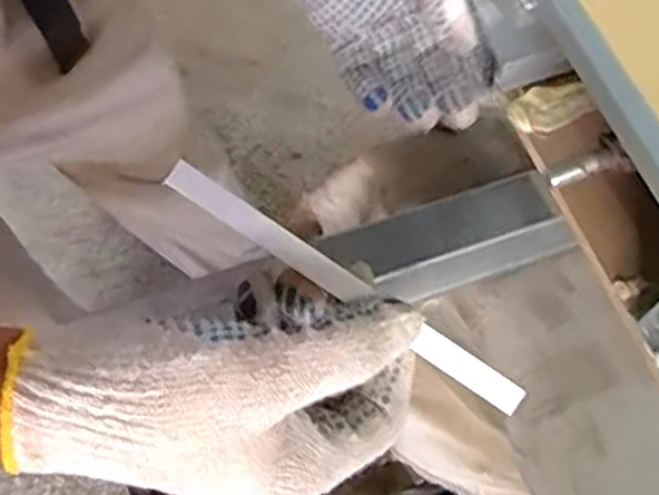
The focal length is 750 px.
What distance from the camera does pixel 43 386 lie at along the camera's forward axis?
0.790 feet

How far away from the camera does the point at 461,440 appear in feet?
1.778

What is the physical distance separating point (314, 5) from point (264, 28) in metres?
1.147

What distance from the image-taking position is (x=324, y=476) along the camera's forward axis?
0.272 m

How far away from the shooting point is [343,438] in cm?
27.9

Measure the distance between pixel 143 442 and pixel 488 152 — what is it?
0.858 feet

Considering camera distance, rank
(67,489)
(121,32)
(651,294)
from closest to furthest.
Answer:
1. (651,294)
2. (121,32)
3. (67,489)

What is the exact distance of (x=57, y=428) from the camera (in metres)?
0.240

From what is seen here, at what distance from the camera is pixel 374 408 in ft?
0.960

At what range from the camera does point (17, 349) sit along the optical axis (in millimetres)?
251

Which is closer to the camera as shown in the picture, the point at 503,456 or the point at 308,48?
the point at 503,456

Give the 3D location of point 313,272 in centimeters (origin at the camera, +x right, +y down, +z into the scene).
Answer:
(-0.6, 1.0, 29.2)

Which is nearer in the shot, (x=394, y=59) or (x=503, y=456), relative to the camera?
(x=394, y=59)

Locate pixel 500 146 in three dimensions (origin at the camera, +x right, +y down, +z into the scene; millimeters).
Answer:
(97, -57, 425)

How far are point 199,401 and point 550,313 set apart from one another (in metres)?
0.208

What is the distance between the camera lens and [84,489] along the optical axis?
1.194 meters

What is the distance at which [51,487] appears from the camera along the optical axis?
4.050ft

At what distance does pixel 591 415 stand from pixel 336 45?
233mm

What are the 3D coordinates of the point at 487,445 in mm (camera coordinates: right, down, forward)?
(112, 140, 533)

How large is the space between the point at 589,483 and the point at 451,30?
227 mm

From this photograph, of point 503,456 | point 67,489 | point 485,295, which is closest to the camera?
point 485,295

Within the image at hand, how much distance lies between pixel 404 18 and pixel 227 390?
0.831 ft

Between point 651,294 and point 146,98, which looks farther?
point 146,98
